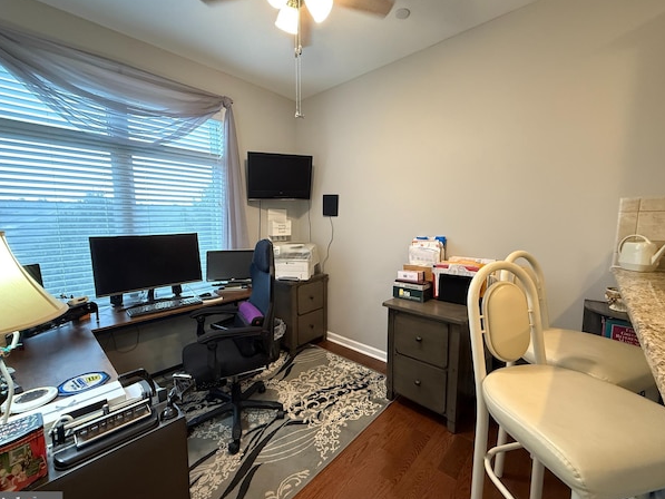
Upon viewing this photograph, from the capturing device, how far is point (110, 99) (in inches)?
80.1

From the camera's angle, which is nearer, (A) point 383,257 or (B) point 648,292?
(B) point 648,292

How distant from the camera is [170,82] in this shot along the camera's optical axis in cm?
231

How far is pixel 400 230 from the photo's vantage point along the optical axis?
99.5 inches

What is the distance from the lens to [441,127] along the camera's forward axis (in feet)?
7.34

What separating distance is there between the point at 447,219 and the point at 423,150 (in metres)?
0.60

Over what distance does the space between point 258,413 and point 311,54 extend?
273cm

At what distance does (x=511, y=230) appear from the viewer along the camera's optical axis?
1.97 metres

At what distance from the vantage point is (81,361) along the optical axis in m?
1.29

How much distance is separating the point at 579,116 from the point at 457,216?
89 centimetres

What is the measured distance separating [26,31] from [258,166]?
1.64 metres

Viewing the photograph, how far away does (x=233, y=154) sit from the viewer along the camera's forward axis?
268cm

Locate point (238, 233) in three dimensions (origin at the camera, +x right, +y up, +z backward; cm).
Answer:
(-90, 15, -276)

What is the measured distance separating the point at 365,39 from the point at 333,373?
2637mm

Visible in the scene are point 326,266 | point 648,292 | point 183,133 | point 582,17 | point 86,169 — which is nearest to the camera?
point 648,292

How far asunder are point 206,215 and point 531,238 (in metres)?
2.63

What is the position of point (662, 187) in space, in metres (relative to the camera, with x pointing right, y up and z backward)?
(1.72, 0.32, -1.50)

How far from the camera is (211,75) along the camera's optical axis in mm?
2569

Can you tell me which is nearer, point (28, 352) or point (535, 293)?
point (535, 293)

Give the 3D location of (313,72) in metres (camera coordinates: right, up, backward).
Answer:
(-0.17, 1.61, -2.64)

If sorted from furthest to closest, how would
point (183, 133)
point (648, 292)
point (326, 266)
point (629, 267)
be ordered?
point (326, 266) → point (183, 133) → point (629, 267) → point (648, 292)

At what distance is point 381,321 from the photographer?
8.90 feet

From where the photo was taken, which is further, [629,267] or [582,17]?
[582,17]
